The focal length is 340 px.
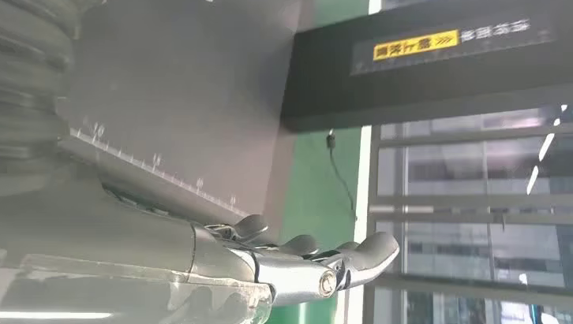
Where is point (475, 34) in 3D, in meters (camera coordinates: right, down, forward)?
(0.163, -0.110, 0.282)

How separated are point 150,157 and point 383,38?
24.0 cm

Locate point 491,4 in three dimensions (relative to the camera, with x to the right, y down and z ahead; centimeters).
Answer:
(17.8, -13.8, 28.3)

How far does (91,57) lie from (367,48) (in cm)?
24.1

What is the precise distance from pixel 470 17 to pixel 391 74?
0.269 ft

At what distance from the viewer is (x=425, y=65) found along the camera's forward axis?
296 mm

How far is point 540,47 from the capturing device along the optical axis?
0.253 metres

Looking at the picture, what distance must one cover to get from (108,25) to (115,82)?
0.033m

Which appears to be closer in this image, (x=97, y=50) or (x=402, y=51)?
(x=97, y=50)

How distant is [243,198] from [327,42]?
0.187 m

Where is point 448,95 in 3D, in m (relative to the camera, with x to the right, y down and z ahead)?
(0.136, -0.055, 0.276)

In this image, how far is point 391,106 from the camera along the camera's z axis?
0.300 meters

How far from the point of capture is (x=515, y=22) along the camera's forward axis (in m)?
0.268

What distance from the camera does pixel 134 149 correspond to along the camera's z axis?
222 millimetres

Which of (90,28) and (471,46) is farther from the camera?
(471,46)

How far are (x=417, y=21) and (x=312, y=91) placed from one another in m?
0.121

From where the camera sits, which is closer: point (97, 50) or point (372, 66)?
point (97, 50)

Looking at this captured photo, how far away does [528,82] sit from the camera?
249 mm

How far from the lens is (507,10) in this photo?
27.4 cm

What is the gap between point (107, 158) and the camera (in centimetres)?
20.6

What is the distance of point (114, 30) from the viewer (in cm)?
20.7
